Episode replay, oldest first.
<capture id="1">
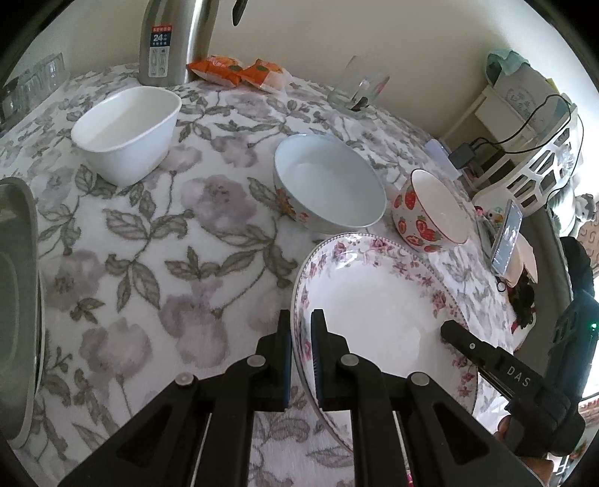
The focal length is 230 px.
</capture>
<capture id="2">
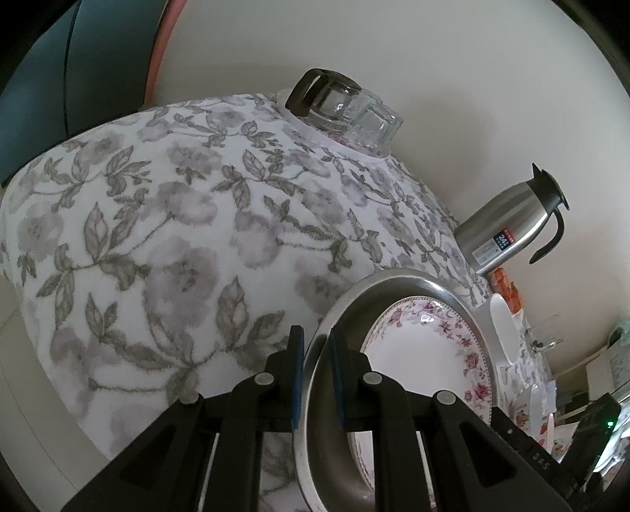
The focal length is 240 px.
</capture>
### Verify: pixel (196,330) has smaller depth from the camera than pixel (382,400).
No

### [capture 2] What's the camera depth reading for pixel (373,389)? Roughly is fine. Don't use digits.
Seven centimetres

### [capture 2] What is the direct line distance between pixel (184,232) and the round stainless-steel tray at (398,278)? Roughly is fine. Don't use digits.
Eighteen centimetres

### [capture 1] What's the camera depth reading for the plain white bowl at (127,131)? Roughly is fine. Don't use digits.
Nineteen centimetres

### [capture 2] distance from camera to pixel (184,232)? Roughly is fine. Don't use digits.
Eighteen centimetres

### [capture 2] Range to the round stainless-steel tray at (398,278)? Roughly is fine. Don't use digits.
Eighteen centimetres

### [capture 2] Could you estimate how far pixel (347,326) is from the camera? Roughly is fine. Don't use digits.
Fifteen centimetres

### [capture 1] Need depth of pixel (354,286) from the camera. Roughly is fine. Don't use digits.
Seventeen centimetres

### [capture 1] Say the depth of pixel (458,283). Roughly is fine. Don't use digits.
Twenty-nine centimetres

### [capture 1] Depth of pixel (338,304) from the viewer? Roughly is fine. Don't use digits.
Sixteen centimetres

